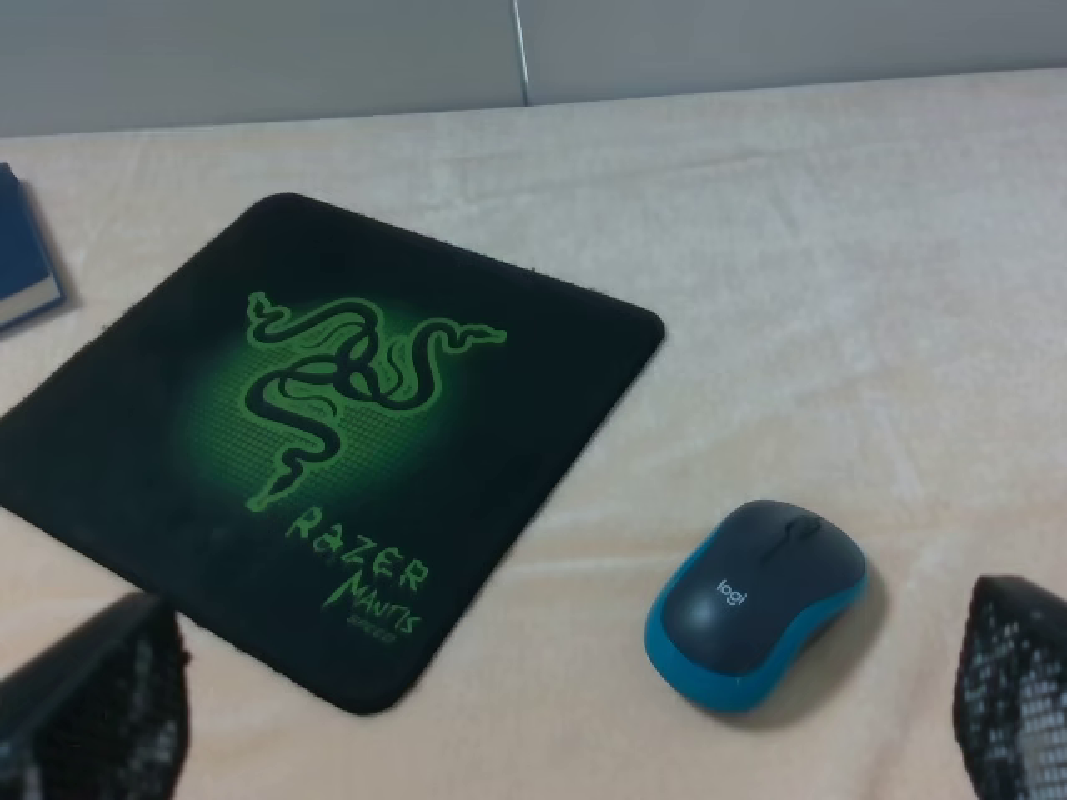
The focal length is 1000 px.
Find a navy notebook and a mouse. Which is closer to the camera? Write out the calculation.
Navy notebook: pixel (30, 290), depth ≈ 59.3 cm
Mouse: pixel (776, 574), depth ≈ 37.4 cm
Comparison: 37.4 < 59.3
Answer: mouse
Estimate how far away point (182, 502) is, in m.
0.478
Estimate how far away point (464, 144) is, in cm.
66.2
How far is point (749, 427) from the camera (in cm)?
47.1
